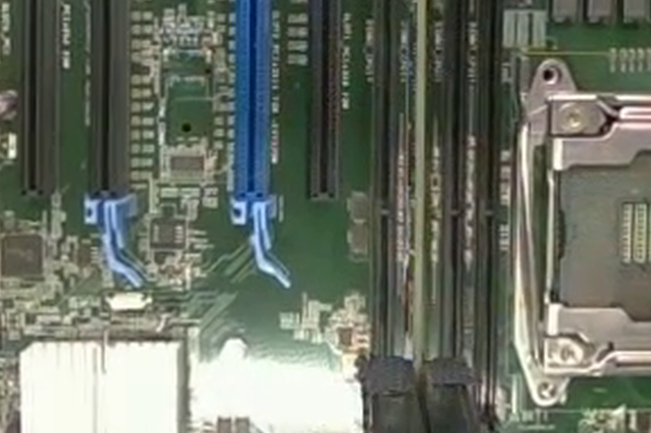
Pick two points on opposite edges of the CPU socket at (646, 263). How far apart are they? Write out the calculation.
Real size ≈ 8.3 cm
Endpoints: (643, 94), (649, 372)
Apparent size = √((649 - 643)² + (372 - 94)²) = 278 px
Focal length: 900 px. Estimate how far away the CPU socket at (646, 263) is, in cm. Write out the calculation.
Depth = focal length · real size / apparent size = 900 · 8.3 / 278 = 26.9 cm
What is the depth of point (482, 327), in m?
0.265
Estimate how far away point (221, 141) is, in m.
0.261
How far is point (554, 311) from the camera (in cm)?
26.3
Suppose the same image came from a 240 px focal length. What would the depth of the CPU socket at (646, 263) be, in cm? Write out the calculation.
Depth = focal length · real size / apparent size = 240 · 8.3 / 278 = 7.2 cm
